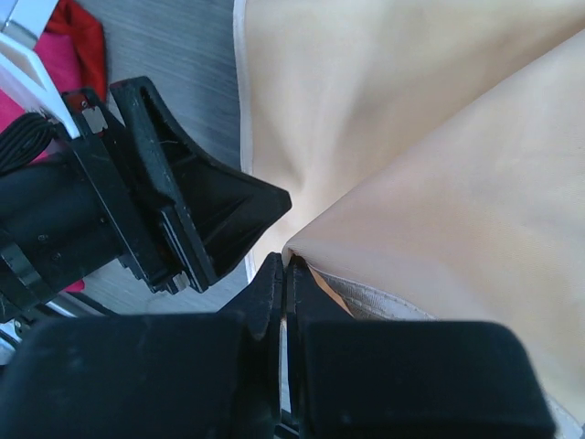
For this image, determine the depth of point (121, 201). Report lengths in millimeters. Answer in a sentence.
Seen from the camera, point (121, 201) lies at a depth of 148 mm.
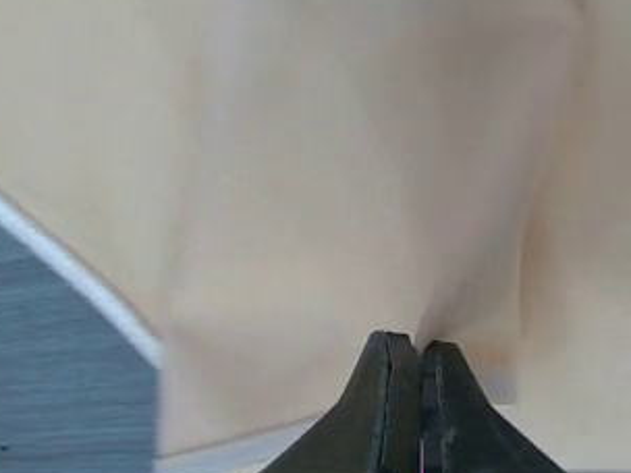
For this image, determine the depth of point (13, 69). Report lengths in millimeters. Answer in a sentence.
Seen from the camera, point (13, 69) lies at a depth of 210 mm.
